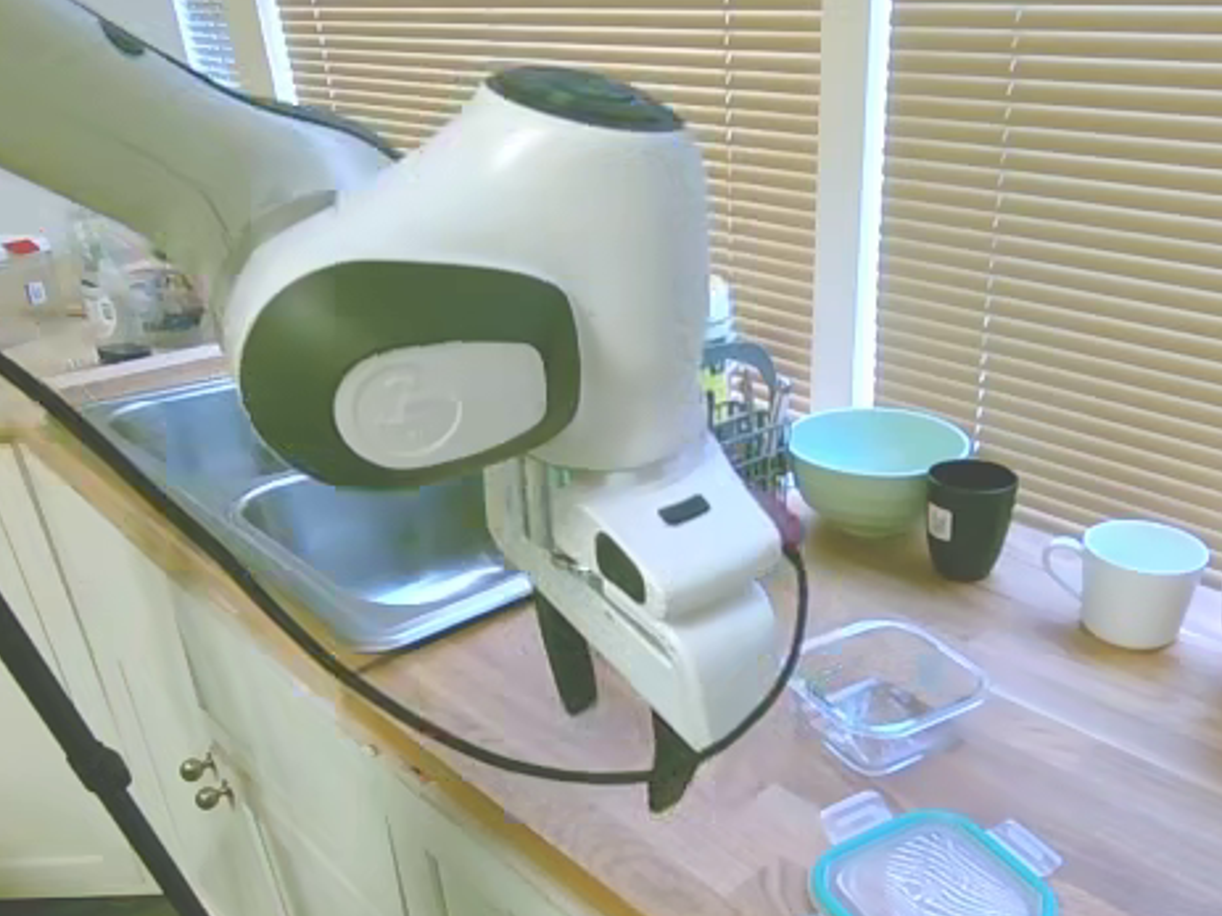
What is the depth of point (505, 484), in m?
0.513
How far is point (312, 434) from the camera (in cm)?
32.9
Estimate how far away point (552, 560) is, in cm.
50.2
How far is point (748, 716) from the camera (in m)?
0.450
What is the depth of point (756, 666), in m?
0.437
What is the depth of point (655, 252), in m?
0.356
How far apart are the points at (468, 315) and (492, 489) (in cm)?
21.3
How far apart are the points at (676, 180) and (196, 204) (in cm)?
18.0
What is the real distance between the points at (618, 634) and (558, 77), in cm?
22.9
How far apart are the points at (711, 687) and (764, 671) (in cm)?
2.9
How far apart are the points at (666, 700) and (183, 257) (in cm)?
25.7
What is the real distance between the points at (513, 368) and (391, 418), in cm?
4.2
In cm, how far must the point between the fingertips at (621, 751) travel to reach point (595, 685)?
4.3
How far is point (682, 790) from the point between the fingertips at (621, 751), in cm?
5.0
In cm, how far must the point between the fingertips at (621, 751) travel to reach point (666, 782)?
6.0
